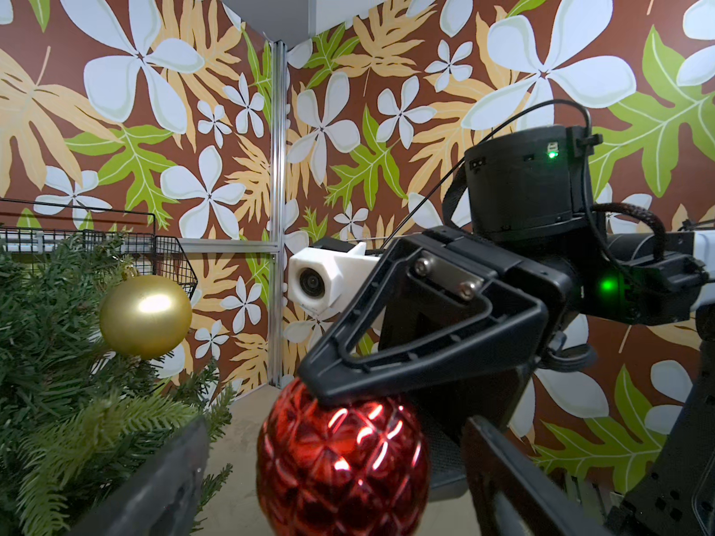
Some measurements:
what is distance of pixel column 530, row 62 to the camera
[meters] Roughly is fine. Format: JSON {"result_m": 0.57}
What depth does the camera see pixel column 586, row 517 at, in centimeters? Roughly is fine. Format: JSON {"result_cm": 6}
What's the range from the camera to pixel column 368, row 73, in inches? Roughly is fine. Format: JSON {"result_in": 29}
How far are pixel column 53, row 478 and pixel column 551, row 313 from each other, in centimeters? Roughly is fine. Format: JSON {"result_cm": 25}
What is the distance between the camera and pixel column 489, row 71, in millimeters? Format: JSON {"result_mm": 608}
